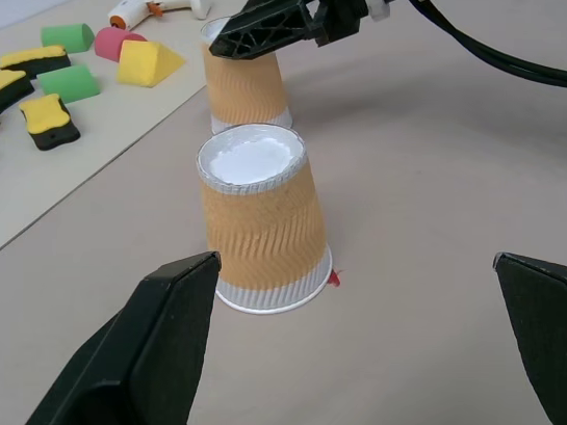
Not the length, the width: how wide is the cup at x=265, y=223? Roughly is fine. -> 0.06m
Measure longest side of the cup at x=265, y=223. Roughly is fine. -> 0.10m
